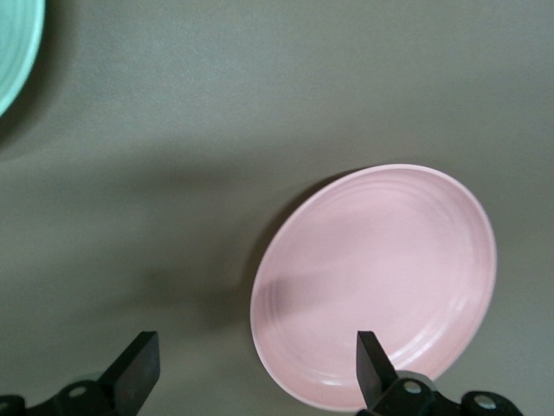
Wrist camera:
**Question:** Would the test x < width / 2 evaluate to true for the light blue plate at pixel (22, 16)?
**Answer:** yes

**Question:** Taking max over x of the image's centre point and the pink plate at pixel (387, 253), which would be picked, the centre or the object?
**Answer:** the object

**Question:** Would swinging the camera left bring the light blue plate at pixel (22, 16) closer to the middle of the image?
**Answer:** yes

